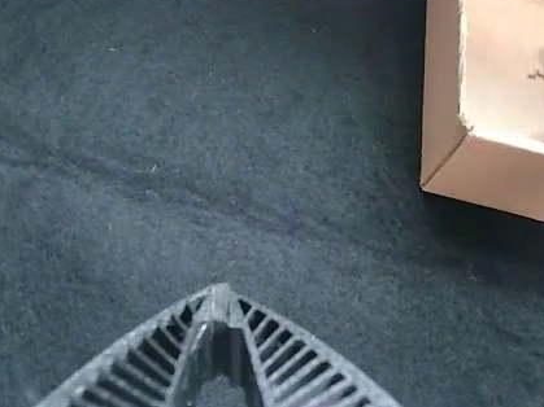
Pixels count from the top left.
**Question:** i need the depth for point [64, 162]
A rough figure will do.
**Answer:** 8 in

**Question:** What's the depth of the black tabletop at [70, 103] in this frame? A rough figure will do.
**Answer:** 8 in

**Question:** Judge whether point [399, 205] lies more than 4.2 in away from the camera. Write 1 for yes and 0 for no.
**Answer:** 1

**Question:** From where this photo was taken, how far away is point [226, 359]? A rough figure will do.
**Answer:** 5 in

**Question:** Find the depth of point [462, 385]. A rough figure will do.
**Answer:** 8 in

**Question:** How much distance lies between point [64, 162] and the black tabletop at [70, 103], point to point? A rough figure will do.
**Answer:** 1 in

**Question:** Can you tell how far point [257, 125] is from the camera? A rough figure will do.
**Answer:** 9 in

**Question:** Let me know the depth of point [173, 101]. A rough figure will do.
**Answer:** 9 in

